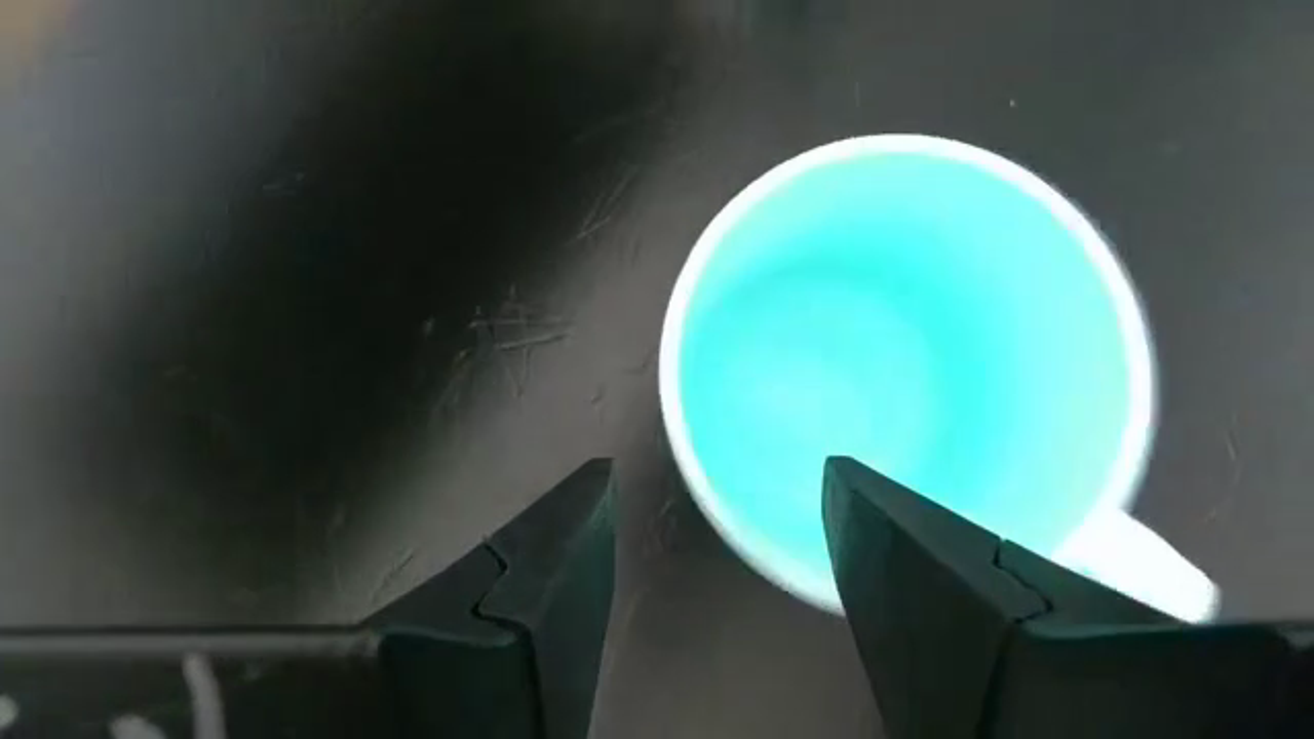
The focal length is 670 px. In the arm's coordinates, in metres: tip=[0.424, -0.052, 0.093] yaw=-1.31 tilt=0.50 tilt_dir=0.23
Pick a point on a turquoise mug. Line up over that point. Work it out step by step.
Turquoise mug: at (908, 370)
Where the gripper would land: (720, 492)
Gap right in the picture ≈ 0.064 m
Gap up in the picture ≈ 0.035 m
Picture right, in the arm's axes = (cos(yaw), sin(yaw)) = (cos(-1.31), sin(-1.31)) = (0.258, -0.966)
Picture up, in the arm's axes = (-sin(yaw), cos(yaw)) = (0.966, 0.258)
Move = gap right × picture right + gap up × picture up = 0.064 × (0.258, -0.966) + 0.035 × (0.966, 0.258) = (0.050, -0.053) m
Target = tip + move = (0.424, -0.052) + (0.050, -0.053) = (0.474, -0.105) m
Length of the move = √(0.050² + (-0.053)²) = 0.073 m
Lined up to begin with (within 0.02 m)? 0.073 ≥ 0.02, so no
